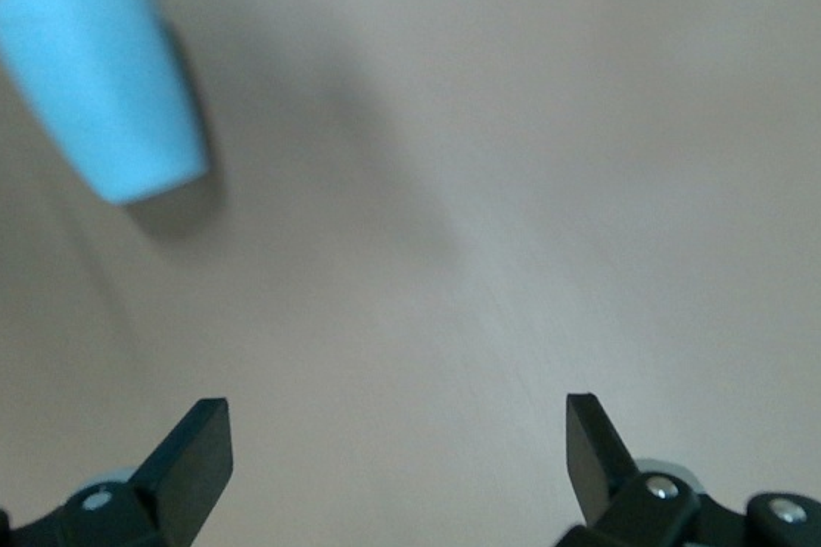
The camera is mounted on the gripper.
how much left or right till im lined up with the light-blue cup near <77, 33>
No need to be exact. Left 16 cm
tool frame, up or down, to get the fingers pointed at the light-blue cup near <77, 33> Up
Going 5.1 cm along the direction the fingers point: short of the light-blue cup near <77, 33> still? Yes
